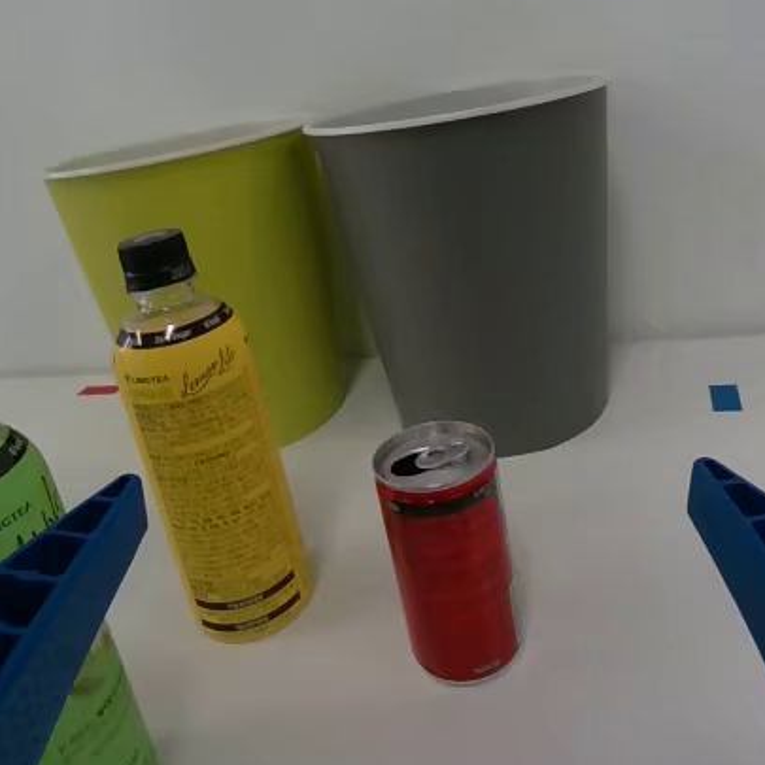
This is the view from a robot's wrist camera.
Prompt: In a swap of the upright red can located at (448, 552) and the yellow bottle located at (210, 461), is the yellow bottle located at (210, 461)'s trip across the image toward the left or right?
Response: right

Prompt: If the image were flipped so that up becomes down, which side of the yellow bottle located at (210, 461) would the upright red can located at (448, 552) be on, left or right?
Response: right

